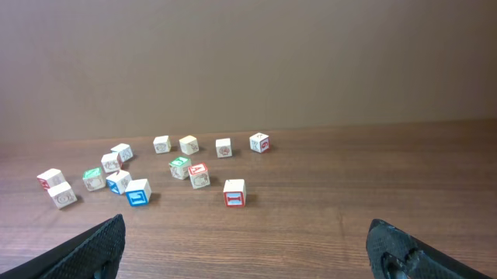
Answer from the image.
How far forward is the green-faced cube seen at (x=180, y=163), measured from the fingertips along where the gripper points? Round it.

33 cm

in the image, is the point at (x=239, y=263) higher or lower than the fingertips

Lower

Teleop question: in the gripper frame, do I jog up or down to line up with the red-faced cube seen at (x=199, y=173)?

Down

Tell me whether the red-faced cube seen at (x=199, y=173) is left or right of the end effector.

Left

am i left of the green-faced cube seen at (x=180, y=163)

No

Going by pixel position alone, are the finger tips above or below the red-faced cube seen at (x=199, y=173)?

Below

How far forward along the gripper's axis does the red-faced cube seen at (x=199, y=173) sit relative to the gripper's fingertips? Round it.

29 cm

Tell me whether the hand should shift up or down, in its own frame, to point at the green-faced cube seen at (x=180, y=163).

Down

